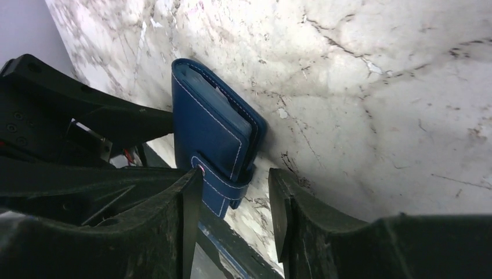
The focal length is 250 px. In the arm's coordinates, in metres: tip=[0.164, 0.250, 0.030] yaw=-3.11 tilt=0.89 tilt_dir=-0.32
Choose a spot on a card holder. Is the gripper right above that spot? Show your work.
Card holder: at (219, 126)
Spot straight below the gripper: (239, 170)
Gap right in the image ≈ -0.013 m
Gap up in the image ≈ 0.025 m
Image right, in the arm's axes = (cos(yaw), sin(yaw)) = (cos(-3.11), sin(-3.11)) = (-1.000, -0.032)
Image up, in the arm's axes = (-sin(yaw), cos(yaw)) = (0.032, -1.000)
Move = gap right · image right + gap up · image up = -0.013 · (-1.000, -0.032) + 0.025 · (0.032, -1.000) = (0.014, -0.025) m
New position = tip + move = (0.164, 0.250) + (0.014, -0.025) = (0.178, 0.225) m
Length of the move = √(0.014² + (-0.025)²) = 0.029 m
Lined up (within 0.02 m)? 0.029 ≥ 0.02, so no
